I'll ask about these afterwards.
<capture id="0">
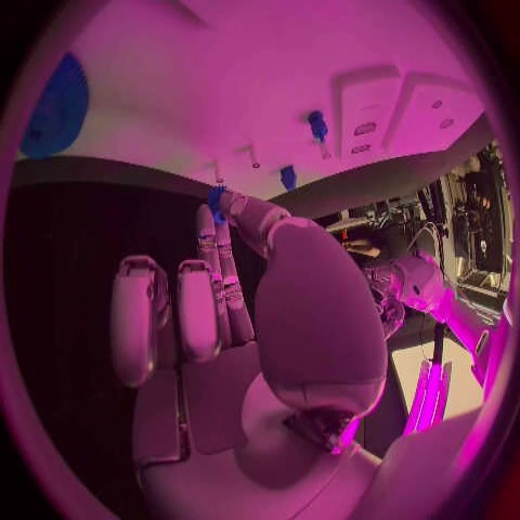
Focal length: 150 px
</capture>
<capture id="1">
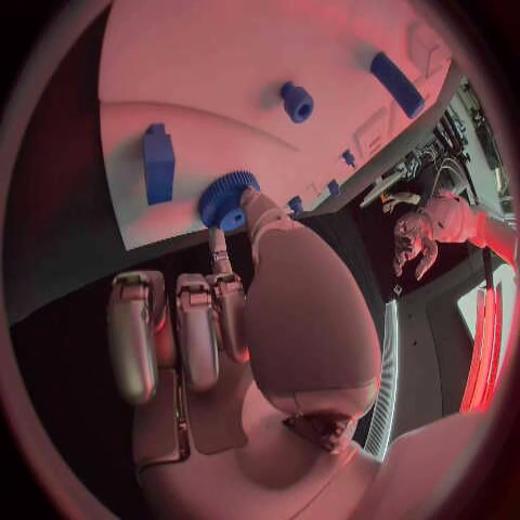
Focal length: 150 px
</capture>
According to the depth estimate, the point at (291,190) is 194 millimeters from the camera.
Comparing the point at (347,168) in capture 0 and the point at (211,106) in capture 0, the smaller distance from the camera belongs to the point at (211,106) in capture 0.
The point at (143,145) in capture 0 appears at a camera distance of 82 millimeters.
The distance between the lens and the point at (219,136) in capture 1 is 74 millimeters.
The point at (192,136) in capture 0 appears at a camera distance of 97 millimeters.
